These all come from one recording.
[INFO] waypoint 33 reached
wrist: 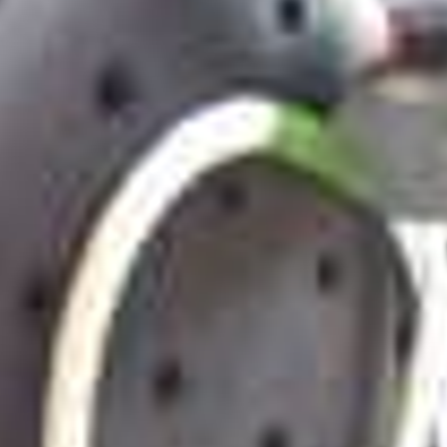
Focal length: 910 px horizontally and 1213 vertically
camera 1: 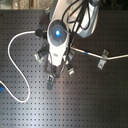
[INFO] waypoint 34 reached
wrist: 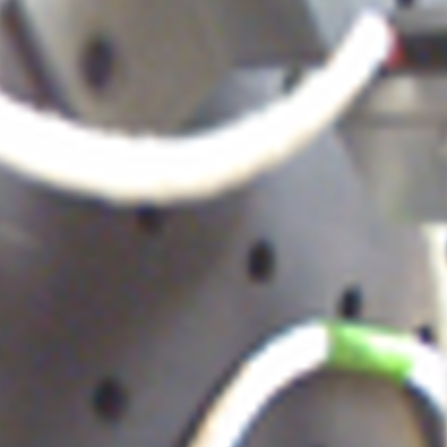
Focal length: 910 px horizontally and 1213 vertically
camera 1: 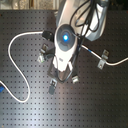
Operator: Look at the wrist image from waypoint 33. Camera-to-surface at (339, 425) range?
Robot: 16.1 cm.
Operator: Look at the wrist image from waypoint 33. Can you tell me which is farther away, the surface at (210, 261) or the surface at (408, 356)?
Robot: The surface at (408, 356).
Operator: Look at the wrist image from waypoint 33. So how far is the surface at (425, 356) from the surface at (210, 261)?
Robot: 4.6 cm.
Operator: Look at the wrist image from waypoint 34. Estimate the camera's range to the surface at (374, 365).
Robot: 17.2 cm.
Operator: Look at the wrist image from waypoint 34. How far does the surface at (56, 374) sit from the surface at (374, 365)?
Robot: 6.5 cm.
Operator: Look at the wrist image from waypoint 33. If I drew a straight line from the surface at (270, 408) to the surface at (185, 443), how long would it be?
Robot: 1.8 cm.
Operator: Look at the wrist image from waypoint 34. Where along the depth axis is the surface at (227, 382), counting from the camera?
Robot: 15.8 cm.
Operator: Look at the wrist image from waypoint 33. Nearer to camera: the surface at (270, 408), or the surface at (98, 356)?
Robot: The surface at (98, 356).
